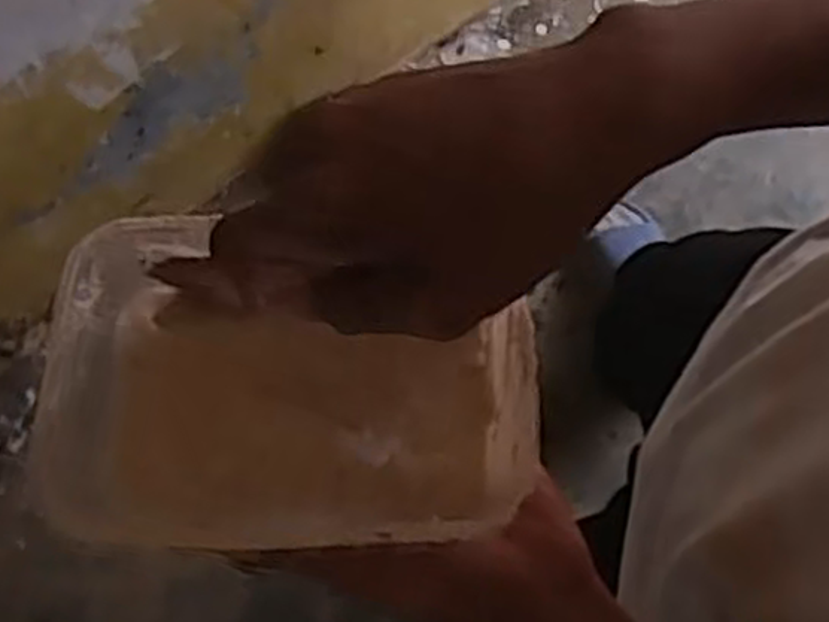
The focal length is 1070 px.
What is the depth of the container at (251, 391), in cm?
40.4
